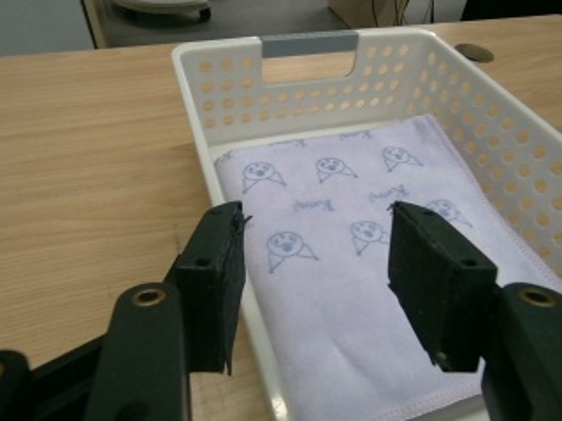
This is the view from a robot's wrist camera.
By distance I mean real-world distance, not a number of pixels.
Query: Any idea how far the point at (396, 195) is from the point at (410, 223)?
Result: 170 mm
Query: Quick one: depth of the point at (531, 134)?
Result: 239 mm
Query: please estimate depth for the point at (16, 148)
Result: 294 mm
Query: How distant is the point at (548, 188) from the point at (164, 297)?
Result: 251 mm
